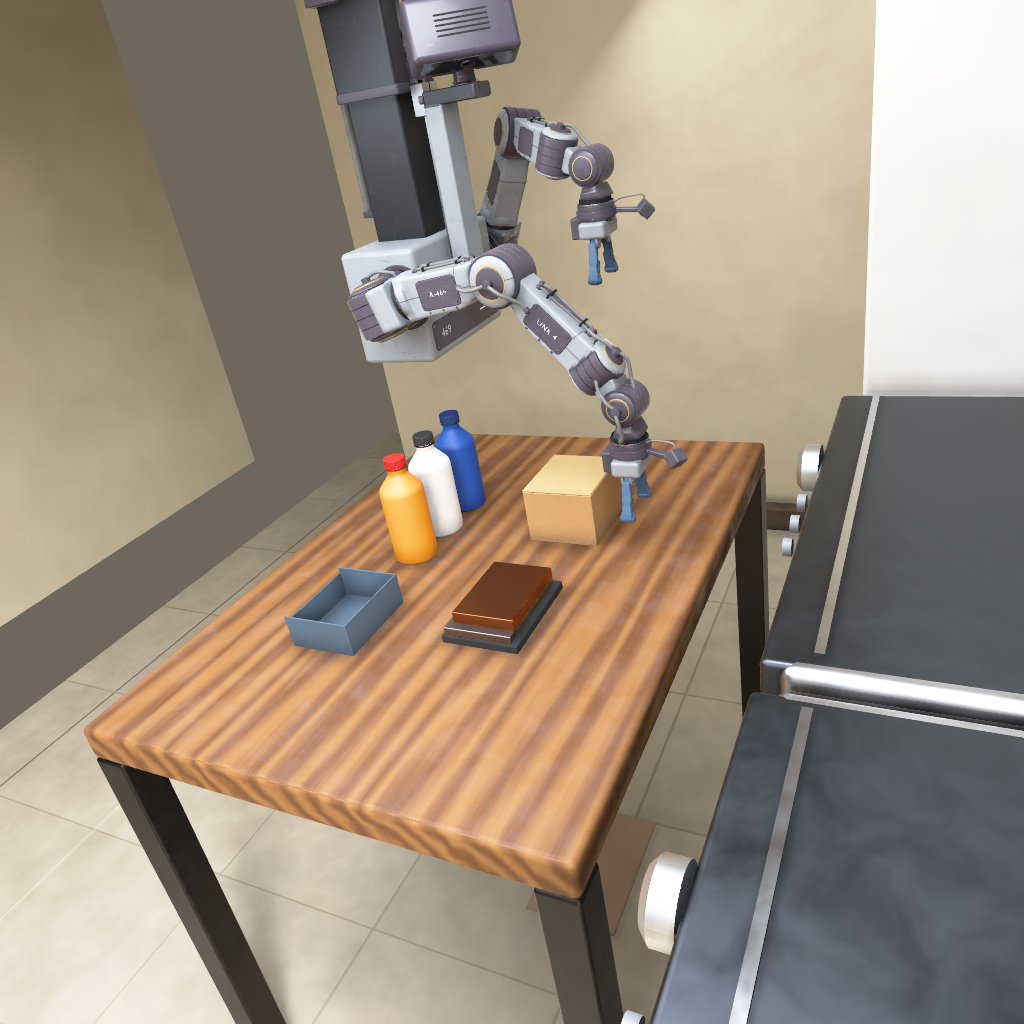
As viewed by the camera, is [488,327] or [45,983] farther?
[488,327]

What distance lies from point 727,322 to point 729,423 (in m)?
0.364

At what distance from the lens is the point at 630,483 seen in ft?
4.347

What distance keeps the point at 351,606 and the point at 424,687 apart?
281 mm

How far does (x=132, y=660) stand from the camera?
2.901m

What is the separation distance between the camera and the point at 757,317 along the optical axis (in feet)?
8.881

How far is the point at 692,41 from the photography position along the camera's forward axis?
2.405 meters

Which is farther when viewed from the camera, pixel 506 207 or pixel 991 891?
pixel 506 207

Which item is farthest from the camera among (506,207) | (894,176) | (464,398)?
(464,398)

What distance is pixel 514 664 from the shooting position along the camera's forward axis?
1.207 m

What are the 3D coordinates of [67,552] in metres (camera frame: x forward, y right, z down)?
(3.507, -1.880, 0.171)

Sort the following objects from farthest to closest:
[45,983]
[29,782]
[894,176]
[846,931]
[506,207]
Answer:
[29,782] > [45,983] > [506,207] > [894,176] > [846,931]

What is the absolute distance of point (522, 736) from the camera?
1073 millimetres

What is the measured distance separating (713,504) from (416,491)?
54.5 cm

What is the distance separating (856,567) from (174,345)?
12.099ft

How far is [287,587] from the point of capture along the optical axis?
151.4cm

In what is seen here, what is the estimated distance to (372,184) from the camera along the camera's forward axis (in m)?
1.521

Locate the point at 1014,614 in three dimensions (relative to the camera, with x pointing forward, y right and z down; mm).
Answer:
(825, 500, 102)

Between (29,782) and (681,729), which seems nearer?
(681,729)

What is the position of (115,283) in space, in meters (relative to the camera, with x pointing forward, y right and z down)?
(3.623, -1.733, -0.999)

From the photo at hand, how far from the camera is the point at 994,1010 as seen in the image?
507mm

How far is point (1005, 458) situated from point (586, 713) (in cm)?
65.1

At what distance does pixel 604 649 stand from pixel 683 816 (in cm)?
92.6
